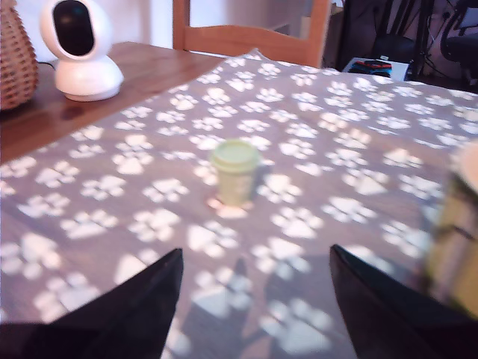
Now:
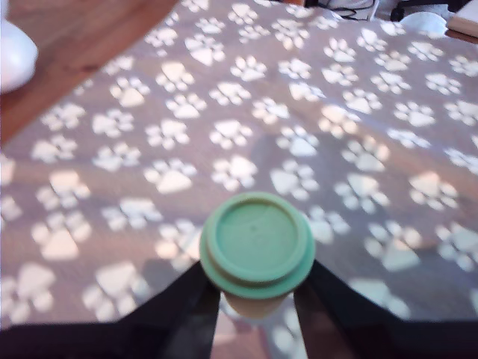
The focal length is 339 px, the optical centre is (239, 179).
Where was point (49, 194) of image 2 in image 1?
[124, 145]
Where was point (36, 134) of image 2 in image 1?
[117, 118]
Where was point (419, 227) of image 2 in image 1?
[387, 174]
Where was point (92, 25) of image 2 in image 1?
[160, 72]
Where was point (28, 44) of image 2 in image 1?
[118, 72]
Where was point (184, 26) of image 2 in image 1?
[225, 74]
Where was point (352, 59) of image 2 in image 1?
[348, 94]
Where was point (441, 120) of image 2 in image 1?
[414, 126]
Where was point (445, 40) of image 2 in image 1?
[424, 86]
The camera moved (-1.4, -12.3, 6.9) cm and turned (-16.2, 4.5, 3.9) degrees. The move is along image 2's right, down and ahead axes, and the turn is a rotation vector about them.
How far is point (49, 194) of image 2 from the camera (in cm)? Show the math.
Match in image 1: (124, 145)
Lens distortion: small
Corrected for the turn = (124, 145) rotated by (16.2, -4.5, -3.9) degrees = (78, 50)
Parallax in y = 50 − 194 = -144 px
Pixels from centre = 50 − 179 = -129 px
Depth = (focal length × move down − pixels from centre × move ahead) ÷ parallax = (339 × (-12.3) − (-129) × 6.9) ÷ (-144) = (-4169.7 − (-890.1)) ÷ (-144) = -3279.6 ÷ (-144) = 22.8 cm
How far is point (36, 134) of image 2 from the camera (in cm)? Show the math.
Match in image 1: (117, 118)
Lens distortion: small
Corrected for the turn = (117, 118) rotated by (16.2, -4.5, -3.9) degrees = (64, 18)
Parallax in y = 18 − 134 = -116 px
Pixels from centre = 18 − 179 = -161 px
Depth = (focal length × move down − pixels from centre × move ahead) ÷ parallax = (339 × (-12.3) − (-161) × 6.9) ÷ (-116) = (-4169.7 − (-1110.9)) ÷ (-116) = -3058.8 ÷ (-116) = 26.4 cm
